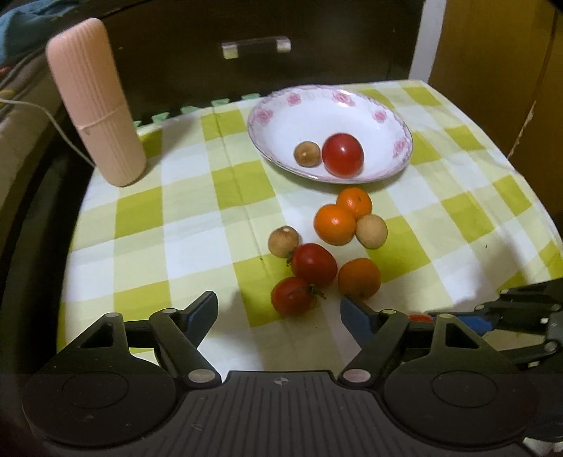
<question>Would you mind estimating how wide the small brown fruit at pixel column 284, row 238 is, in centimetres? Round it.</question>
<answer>2</answer>
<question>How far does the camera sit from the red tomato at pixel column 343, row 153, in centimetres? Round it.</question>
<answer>22</answer>
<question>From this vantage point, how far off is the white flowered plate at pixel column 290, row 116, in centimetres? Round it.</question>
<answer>30</answer>
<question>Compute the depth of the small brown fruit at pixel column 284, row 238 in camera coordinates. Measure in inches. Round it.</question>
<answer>8</answer>
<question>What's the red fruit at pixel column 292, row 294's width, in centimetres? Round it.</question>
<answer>3</answer>
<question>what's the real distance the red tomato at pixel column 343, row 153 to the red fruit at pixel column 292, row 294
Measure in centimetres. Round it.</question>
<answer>13</answer>
